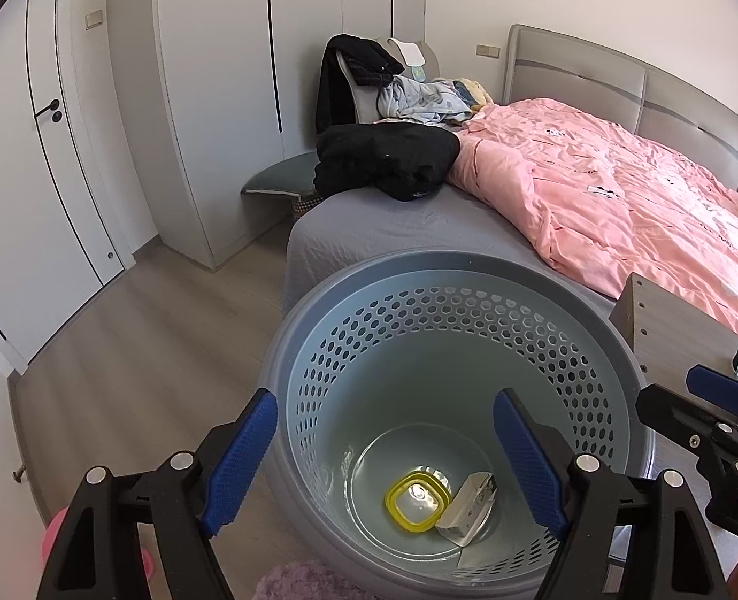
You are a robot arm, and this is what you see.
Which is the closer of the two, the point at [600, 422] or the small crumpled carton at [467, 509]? Going with the point at [600, 422].
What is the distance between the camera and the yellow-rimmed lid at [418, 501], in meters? Its depth is about 0.33 m.
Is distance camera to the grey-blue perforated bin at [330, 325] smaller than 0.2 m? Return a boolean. False
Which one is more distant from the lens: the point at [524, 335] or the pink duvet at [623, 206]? The pink duvet at [623, 206].
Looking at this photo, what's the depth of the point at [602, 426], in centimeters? Estimated at 19 cm.
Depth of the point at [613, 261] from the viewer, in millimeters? I'd estimate 467 mm.
